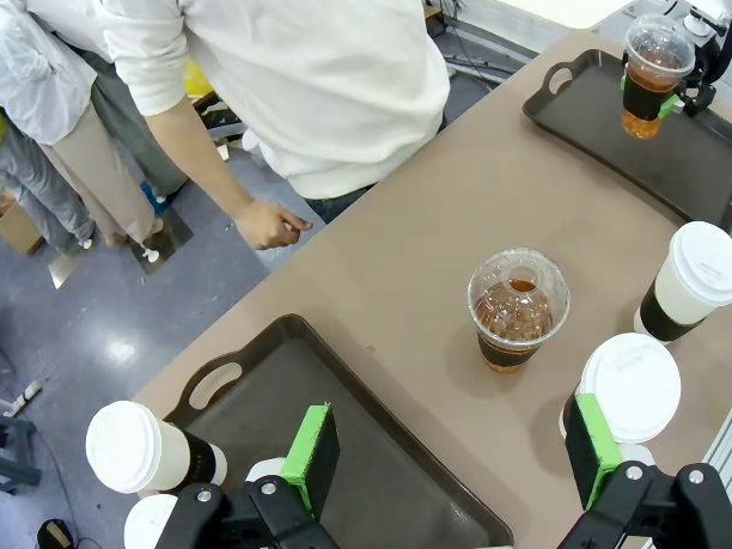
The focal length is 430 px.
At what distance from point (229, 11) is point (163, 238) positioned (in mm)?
1737

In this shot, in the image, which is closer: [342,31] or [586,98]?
[342,31]

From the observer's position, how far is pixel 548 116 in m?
0.65

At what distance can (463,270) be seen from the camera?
55.0 cm

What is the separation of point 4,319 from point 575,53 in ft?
9.92

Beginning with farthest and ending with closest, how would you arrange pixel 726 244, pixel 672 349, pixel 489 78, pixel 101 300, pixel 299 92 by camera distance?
pixel 489 78 → pixel 101 300 → pixel 299 92 → pixel 672 349 → pixel 726 244

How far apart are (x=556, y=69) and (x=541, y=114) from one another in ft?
0.35

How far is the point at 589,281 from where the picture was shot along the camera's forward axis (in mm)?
505

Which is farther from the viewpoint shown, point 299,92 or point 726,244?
point 299,92

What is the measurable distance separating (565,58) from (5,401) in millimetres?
2603

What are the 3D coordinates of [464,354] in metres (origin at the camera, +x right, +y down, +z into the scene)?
(0.116, 0.094, 0.496)

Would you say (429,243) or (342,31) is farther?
(429,243)

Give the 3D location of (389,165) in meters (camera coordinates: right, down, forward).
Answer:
(0.038, -0.177, 0.690)

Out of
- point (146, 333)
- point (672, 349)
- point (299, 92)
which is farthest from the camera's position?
point (146, 333)

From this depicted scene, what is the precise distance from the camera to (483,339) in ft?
1.30

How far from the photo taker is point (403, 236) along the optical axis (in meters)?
0.59

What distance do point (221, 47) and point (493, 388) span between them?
520 mm

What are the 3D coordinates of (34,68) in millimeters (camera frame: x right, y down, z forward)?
(-1050, -656, 969)

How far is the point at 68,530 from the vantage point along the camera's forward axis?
4.265ft

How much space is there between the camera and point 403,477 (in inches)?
17.29

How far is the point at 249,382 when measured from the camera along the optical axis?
0.53 metres

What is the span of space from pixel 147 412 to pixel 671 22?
71.7 cm

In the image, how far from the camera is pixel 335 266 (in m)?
0.59
